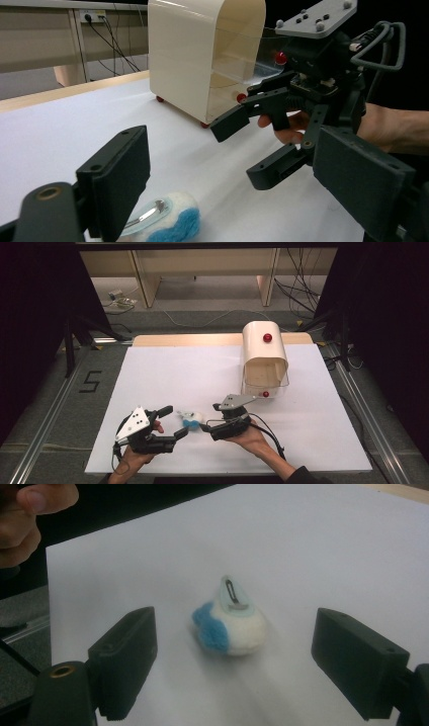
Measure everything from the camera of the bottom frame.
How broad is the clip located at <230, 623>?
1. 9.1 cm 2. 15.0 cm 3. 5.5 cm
3

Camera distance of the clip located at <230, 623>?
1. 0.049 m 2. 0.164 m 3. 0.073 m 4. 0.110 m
2

